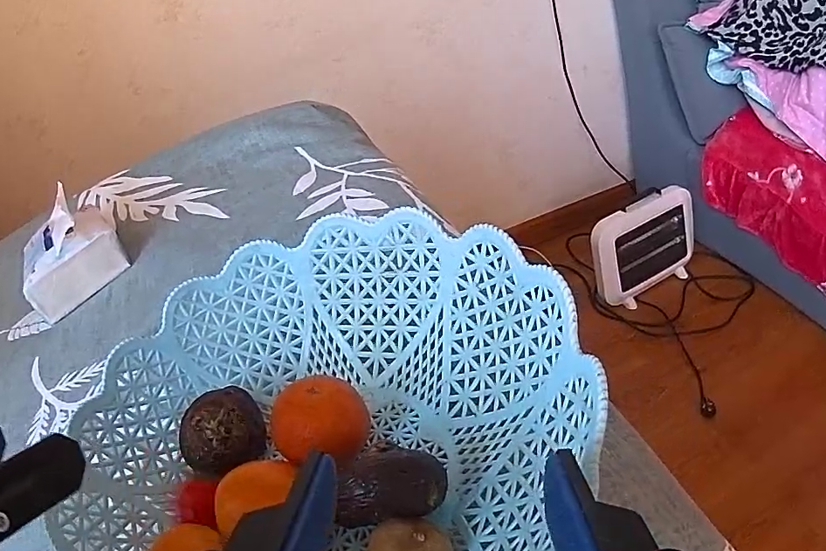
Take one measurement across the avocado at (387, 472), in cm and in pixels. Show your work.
Physical size ≈ 2.3 cm
Edges: (384, 446), (394, 518)
Size in the image = √((394 - 384)² + (518 - 446)²) = 73 px
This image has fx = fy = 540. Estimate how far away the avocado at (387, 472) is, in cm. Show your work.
Depth = focal length × physical size / size in the image = 540 × 2.3 / 73 = 17.0 cm
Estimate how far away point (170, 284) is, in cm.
36.5
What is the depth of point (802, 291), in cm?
106.1
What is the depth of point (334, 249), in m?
0.24
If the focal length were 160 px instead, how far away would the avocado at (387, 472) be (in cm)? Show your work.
Depth = focal length × physical size / size in the image = 160 × 2.3 / 73 = 5.0 cm
